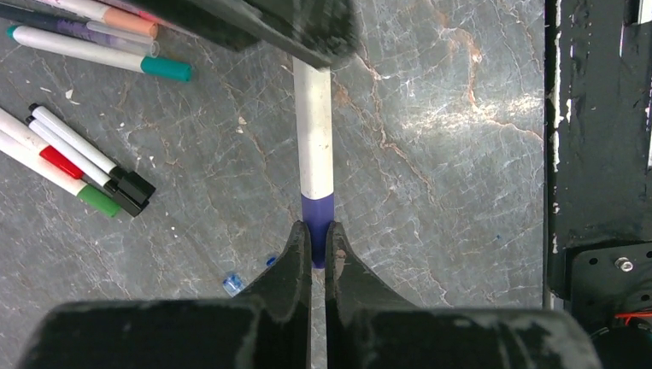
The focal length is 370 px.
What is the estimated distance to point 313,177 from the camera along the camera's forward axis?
135 millimetres

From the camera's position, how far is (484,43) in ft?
0.781

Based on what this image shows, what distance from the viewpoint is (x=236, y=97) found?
0.261m

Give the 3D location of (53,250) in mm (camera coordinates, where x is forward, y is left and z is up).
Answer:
(319, 238, -58)

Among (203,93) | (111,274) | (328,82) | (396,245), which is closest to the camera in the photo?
(328,82)

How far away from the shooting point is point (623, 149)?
0.255 metres

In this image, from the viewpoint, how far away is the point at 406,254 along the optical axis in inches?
11.76

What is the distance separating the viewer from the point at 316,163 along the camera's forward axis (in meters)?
0.133

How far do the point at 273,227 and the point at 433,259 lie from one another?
13.2cm

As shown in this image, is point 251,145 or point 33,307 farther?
point 33,307

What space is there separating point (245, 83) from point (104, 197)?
0.148m

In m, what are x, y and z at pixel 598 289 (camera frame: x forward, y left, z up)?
(0.292, -0.217, -0.083)

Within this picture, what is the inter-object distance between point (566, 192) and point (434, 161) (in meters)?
0.101

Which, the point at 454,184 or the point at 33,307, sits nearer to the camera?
the point at 454,184

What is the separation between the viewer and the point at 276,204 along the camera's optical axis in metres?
0.289

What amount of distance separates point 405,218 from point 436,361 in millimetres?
261

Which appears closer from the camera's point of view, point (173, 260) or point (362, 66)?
point (362, 66)

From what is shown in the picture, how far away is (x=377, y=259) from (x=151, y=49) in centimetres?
22.7

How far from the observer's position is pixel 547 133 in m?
0.257

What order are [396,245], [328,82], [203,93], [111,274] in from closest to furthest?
1. [328,82]
2. [203,93]
3. [396,245]
4. [111,274]

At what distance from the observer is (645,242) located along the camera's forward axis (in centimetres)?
27.6

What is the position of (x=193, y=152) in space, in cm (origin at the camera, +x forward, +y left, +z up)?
(27.7, 10.0, 2.4)

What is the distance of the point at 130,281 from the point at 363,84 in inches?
10.32
